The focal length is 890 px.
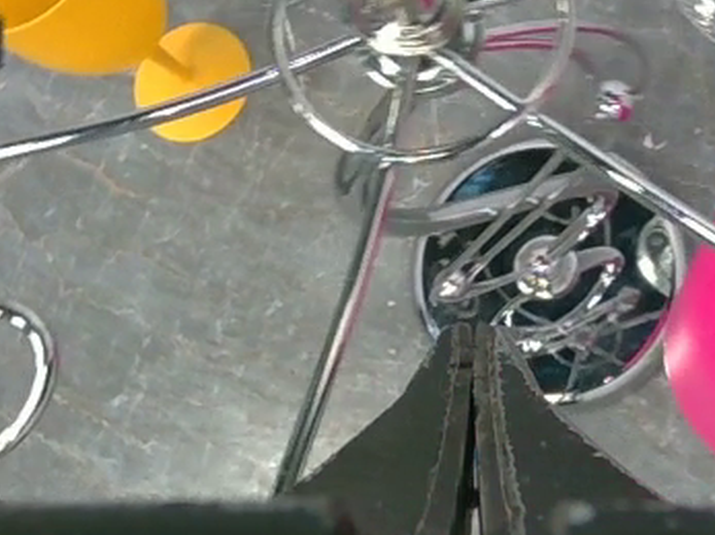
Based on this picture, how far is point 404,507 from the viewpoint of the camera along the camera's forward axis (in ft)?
0.251

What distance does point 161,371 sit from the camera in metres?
0.522

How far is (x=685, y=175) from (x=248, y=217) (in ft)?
0.806

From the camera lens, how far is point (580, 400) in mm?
446

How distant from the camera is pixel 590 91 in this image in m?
0.477

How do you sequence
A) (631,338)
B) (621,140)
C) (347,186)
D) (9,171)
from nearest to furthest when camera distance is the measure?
(631,338) → (621,140) → (347,186) → (9,171)

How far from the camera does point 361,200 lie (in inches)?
19.68

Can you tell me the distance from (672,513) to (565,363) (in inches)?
16.88

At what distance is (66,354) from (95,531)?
1.738 feet

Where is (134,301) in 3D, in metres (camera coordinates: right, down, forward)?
(-0.125, 0.019, 0.534)

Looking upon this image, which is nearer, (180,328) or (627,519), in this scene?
(627,519)

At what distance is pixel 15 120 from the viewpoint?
22.85 inches

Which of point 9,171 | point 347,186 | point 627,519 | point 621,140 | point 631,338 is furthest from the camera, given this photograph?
point 9,171

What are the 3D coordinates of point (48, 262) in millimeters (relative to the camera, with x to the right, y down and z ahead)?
(-179, -4, 555)

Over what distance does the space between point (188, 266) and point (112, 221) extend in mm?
58

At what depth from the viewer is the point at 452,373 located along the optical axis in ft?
0.379

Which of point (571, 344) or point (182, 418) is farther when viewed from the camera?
point (182, 418)

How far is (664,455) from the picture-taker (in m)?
0.434

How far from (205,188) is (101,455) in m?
0.161

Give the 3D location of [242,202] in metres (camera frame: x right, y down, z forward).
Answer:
(-0.064, -0.038, 0.526)

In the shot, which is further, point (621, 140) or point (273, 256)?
point (273, 256)

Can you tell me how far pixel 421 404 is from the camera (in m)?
0.105

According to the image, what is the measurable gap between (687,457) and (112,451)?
0.313 metres
